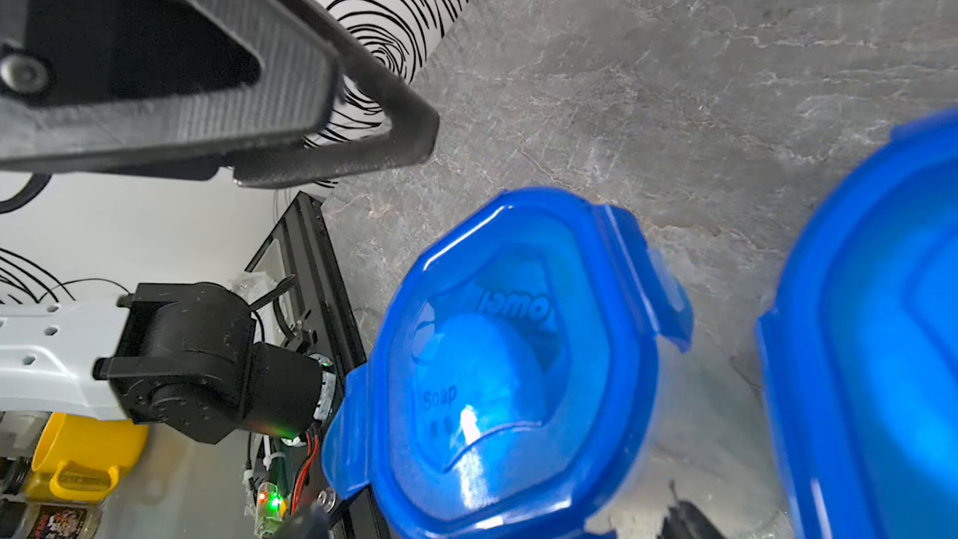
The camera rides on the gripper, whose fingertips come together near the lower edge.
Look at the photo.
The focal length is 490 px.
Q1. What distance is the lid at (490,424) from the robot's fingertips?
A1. 2.0 centimetres

